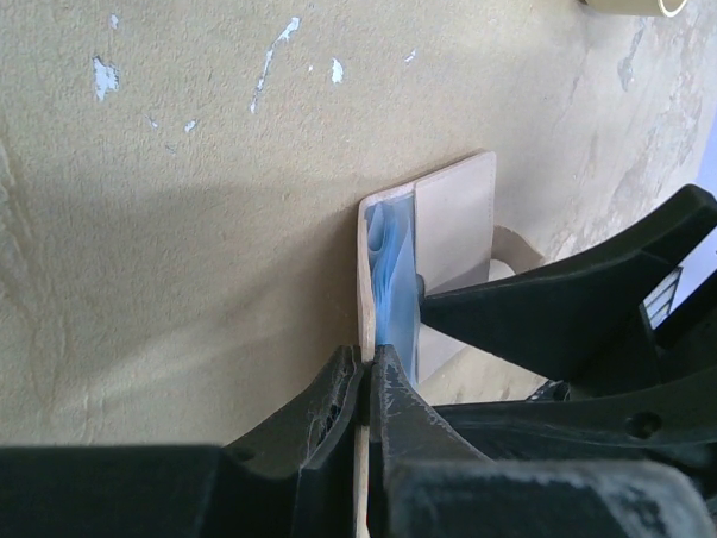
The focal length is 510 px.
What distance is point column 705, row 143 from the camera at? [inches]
Its depth is about 23.3 inches.

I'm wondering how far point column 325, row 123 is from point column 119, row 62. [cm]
roughly 6.4 centimetres

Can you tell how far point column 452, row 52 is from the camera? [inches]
I'd estimate 7.9 inches.

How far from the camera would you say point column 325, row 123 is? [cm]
That's 16.7 centimetres.

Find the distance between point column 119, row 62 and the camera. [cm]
It's 12.0 centimetres away.

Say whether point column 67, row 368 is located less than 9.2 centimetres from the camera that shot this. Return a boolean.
false

